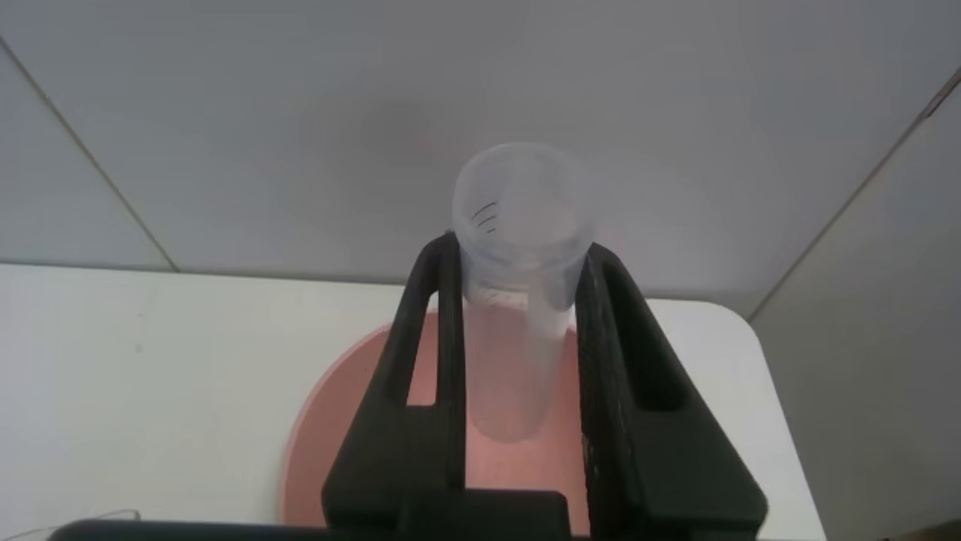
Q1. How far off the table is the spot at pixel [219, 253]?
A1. 2 centimetres

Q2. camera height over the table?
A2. 26 centimetres

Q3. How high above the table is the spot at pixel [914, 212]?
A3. 9 centimetres

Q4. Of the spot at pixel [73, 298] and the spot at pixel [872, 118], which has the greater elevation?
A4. The spot at pixel [872, 118]

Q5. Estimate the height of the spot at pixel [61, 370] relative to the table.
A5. 0 centimetres

